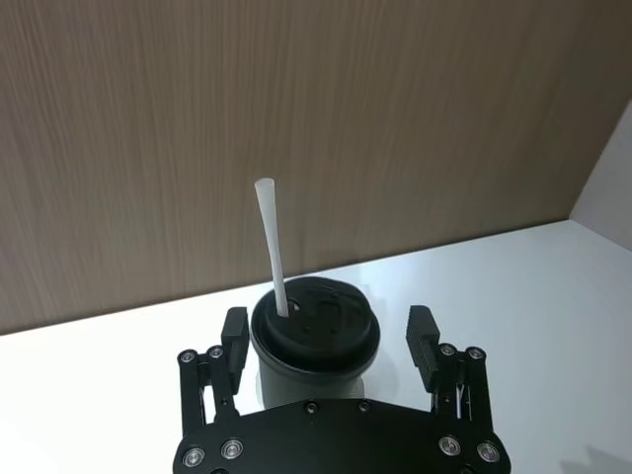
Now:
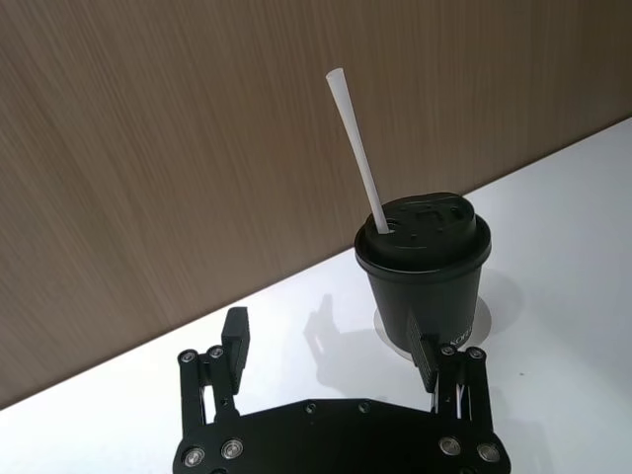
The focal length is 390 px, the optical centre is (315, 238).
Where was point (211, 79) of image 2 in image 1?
[163, 87]
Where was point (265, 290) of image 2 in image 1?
[160, 305]
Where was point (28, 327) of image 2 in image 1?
out of view
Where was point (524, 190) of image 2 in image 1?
[436, 269]
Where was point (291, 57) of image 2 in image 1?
[257, 90]
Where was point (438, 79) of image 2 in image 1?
[394, 151]
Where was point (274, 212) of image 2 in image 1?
[192, 232]
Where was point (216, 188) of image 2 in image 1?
[136, 195]
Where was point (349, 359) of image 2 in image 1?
hidden
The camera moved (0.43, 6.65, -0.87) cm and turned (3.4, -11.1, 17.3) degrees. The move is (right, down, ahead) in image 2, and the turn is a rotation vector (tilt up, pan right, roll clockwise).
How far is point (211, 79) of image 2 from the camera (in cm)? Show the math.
Same point in image 1: (163, 87)
Lens distortion: small
Corrected for the turn = (163, 87) rotated by (-3.4, 11.1, -17.3) degrees = (215, 158)
Shift in y = 158 − 79 = 79 px
Pixels from centre = 158 − 238 = -80 px
Depth = (focal length × move down − pixels from centre × move ahead) ÷ shift = (390 × 6.65 − (-80) × (-0.87)) ÷ 79 = (2593.5 − 69.6) ÷ 79 = 2523.9 ÷ 79 = 31.9 cm
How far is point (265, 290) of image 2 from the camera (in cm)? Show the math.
Same point in image 1: (160, 305)
Lens distortion: small
Corrected for the turn = (160, 305) rotated by (-3.4, 11.1, -17.3) degrees = (268, 356)
Shift in y = 356 − 290 = 66 px
Pixels from centre = 356 − 238 = 118 px
Depth = (focal length × move down − pixels from centre × move ahead) ÷ shift = (390 × 6.65 − 118 × (-0.87)) ÷ 66 = (2593.5 − (-102.66)) ÷ 66 = 2696.16 ÷ 66 = 40.9 cm
